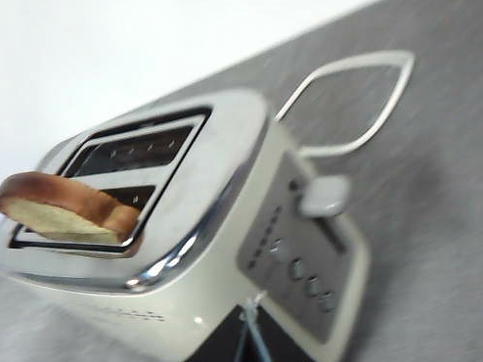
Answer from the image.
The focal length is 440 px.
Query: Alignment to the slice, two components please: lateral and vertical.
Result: Left by 98 millimeters, up by 1 millimeter
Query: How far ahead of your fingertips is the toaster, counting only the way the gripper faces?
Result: Approx. 102 millimeters
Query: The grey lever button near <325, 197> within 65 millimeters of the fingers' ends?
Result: No
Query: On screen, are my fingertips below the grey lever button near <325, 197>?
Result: Yes
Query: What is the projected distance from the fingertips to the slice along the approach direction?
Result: Approx. 95 millimeters
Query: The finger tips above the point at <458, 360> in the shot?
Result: Yes
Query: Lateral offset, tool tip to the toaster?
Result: Left by 8 millimeters
